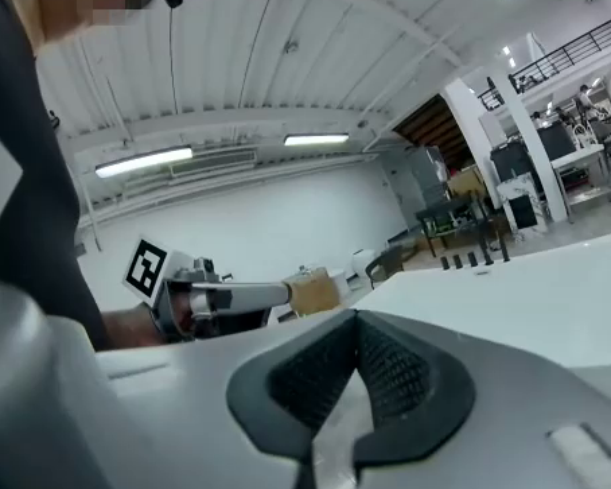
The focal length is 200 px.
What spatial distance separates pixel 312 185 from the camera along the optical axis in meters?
4.292

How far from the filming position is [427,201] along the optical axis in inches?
135.06

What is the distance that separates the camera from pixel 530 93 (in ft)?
9.565

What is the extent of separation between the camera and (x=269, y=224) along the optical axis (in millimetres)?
3918

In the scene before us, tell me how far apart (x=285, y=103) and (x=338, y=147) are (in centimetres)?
206.1

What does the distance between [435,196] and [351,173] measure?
2.137m

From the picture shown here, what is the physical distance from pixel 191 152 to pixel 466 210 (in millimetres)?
4324

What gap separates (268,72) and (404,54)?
174.2 centimetres

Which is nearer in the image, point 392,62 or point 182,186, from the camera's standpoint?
point 392,62

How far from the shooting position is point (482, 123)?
2696mm

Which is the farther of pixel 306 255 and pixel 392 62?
pixel 306 255

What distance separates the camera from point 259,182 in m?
3.899

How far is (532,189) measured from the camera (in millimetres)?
1356

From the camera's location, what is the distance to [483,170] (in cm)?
226.8

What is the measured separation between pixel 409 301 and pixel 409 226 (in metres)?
4.478

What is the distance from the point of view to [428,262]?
2.979 meters

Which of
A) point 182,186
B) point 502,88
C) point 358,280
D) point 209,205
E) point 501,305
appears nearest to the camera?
point 501,305

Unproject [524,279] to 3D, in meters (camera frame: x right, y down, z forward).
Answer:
(0.903, 0.194, 0.557)

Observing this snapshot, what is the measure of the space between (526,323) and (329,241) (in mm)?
3893

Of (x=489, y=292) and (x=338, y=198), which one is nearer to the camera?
(x=489, y=292)

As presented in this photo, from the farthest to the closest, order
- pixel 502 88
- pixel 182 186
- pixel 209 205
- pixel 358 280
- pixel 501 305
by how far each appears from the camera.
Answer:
pixel 358 280 → pixel 209 205 → pixel 182 186 → pixel 502 88 → pixel 501 305

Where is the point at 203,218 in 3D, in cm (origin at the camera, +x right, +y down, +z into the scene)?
(-179.3, -40.6, 354.2)

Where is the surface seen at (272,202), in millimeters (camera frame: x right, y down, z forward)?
(-656, -797, 3977)
